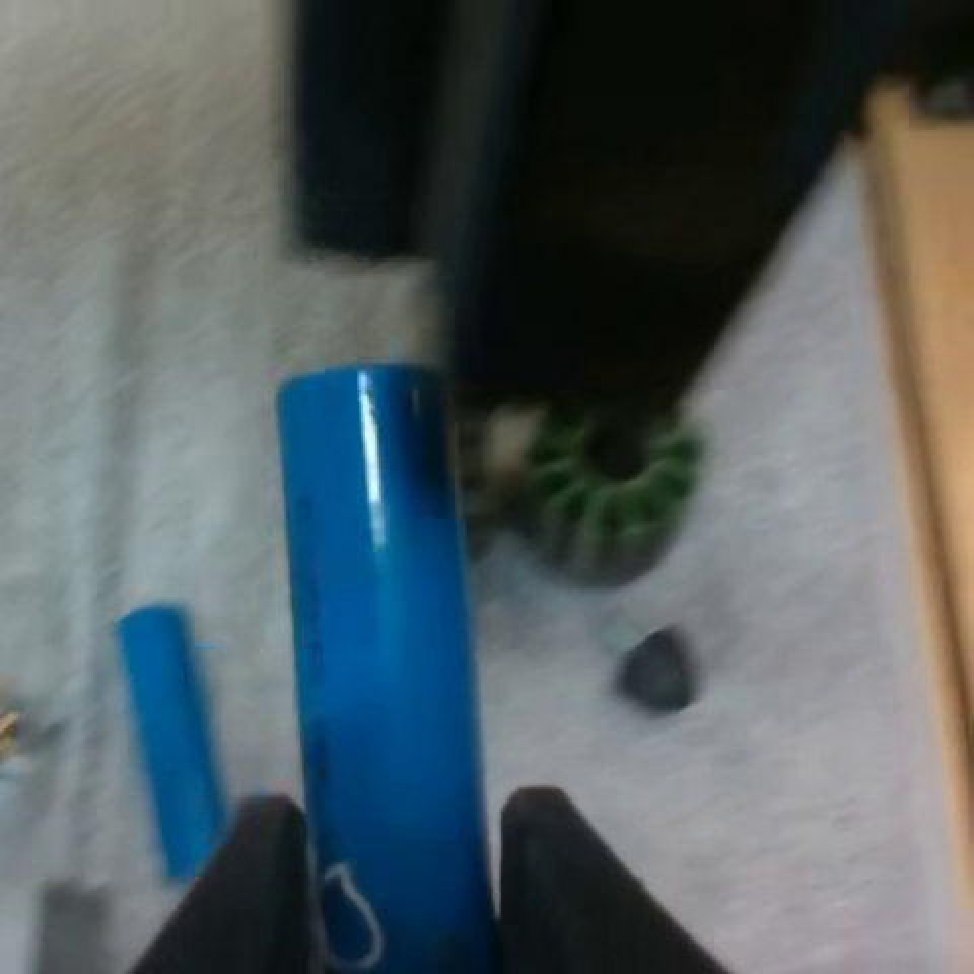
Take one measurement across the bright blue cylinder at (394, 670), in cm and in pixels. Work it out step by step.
Physical size ≈ 1.4 cm
Opposite edges: (297, 678), (473, 665)
Size in the image = √((473 - 297)² + (678 - 665)²) = 176 px
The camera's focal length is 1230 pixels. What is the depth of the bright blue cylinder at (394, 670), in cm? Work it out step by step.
Depth = focal length × physical size / size in the image = 1230 × 1.4 / 176 = 9.8 cm
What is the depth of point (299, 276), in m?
0.353
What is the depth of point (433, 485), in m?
0.102
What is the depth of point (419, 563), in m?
0.100
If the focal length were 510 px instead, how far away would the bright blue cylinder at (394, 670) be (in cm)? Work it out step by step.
Depth = focal length × physical size / size in the image = 510 × 1.4 / 176 = 4.1 cm
